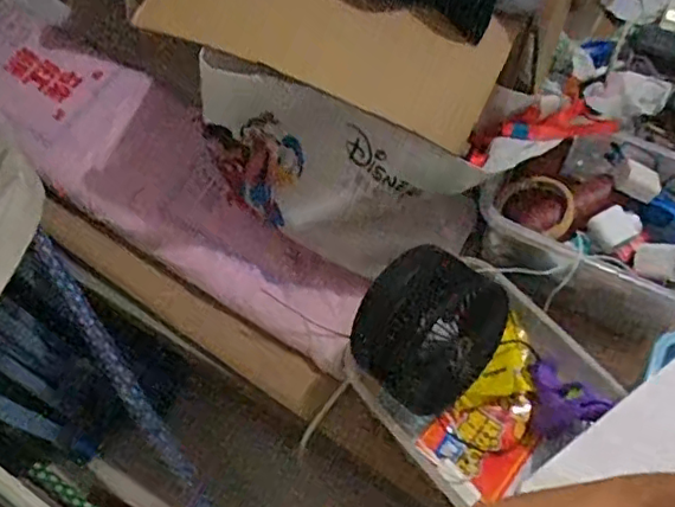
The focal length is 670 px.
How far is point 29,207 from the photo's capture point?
761 millimetres

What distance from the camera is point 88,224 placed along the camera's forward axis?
91.8 cm

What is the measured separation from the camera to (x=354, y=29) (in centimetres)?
75.1

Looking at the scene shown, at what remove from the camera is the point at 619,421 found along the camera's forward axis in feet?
2.095

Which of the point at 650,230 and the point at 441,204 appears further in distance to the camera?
the point at 650,230

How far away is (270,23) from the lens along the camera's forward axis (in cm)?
81.0

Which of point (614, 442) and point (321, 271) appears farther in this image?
point (321, 271)

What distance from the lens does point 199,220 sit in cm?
86.9

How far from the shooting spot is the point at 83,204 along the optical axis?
92.2cm

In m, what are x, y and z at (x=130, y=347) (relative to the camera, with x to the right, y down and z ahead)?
(-0.291, 0.132, 0.936)

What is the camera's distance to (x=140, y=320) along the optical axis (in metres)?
0.894

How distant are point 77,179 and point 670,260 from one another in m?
0.773

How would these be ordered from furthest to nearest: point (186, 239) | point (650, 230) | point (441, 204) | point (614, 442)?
point (186, 239), point (650, 230), point (441, 204), point (614, 442)

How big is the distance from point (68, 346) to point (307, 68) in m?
0.512

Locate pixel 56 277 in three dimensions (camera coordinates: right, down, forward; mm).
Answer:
(-385, 33, 911)

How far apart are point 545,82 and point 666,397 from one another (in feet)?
1.702

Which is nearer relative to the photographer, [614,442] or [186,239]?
[614,442]

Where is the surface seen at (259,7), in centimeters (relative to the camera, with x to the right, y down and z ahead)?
(-9.4, -29.7, 80.4)

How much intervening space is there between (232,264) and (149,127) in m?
0.263

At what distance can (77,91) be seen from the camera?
3.234ft

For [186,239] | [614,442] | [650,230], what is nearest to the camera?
[614,442]

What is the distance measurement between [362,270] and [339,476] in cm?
25.7

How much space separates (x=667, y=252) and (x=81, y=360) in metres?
0.781
